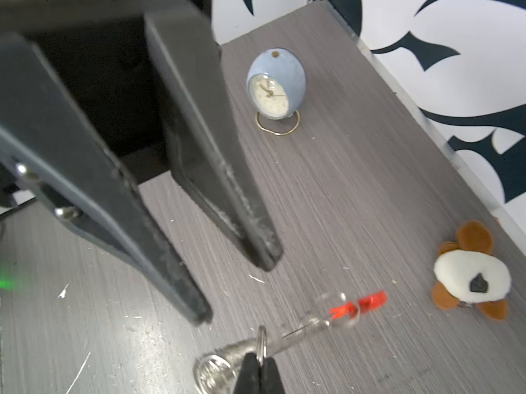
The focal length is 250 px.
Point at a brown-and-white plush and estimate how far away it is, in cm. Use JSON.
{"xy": [474, 276], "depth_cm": 29.5}
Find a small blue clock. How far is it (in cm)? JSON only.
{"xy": [276, 74], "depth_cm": 35.1}
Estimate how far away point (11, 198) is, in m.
0.104
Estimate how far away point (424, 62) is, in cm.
40.1
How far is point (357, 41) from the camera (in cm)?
50.6
